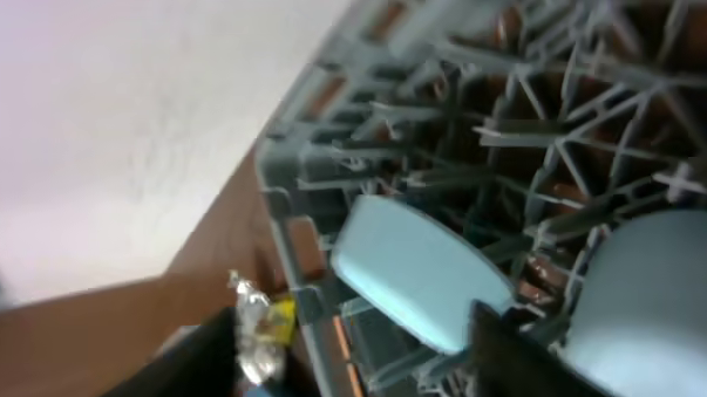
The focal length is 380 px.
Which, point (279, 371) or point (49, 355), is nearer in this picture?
point (279, 371)

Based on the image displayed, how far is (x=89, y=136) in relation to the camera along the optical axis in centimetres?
43.3

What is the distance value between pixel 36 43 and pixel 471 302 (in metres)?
0.39

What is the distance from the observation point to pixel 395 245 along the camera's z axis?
21.3 centimetres

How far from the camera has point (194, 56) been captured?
37.0 cm

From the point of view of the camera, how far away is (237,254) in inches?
26.02

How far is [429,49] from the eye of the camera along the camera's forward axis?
0.28 m

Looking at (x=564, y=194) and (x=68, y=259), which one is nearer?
(x=564, y=194)

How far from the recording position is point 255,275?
614 millimetres

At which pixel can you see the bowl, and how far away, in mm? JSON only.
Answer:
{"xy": [415, 286], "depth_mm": 207}

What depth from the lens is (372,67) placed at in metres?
0.28

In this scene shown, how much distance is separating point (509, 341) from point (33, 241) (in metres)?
0.82

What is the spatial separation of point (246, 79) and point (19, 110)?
224 millimetres

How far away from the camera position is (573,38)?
0.23m

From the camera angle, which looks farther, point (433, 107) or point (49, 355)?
point (49, 355)

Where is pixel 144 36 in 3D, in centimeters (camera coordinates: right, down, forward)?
(-18.5, -14.3, 33.1)

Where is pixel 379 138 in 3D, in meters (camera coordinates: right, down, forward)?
(0.024, -0.056, 0.358)

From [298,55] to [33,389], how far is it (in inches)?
43.40
